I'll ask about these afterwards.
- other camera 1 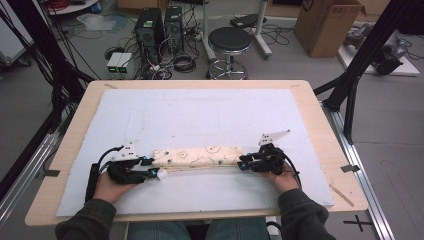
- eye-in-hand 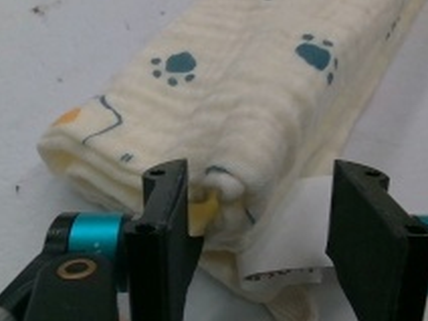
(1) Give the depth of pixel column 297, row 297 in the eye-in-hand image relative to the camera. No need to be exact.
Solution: 12 centimetres.
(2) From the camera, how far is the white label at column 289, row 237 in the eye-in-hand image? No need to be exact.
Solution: 10 centimetres.
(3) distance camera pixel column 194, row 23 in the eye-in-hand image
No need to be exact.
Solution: 15 centimetres.
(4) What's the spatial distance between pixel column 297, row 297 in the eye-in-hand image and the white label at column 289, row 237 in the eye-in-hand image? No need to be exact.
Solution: 3 centimetres.
